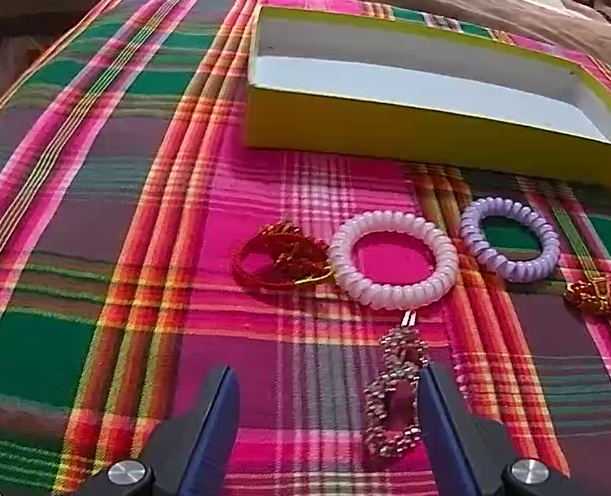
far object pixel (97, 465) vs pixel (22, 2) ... Pixel (22, 2).
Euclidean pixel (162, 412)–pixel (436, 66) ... 0.33 meters.
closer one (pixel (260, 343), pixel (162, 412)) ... Pixel (162, 412).
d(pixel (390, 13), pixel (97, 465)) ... 0.48 meters.
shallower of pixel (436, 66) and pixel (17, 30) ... Pixel (436, 66).
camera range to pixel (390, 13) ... 0.46 meters.
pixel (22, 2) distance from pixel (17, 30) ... 0.05 meters.
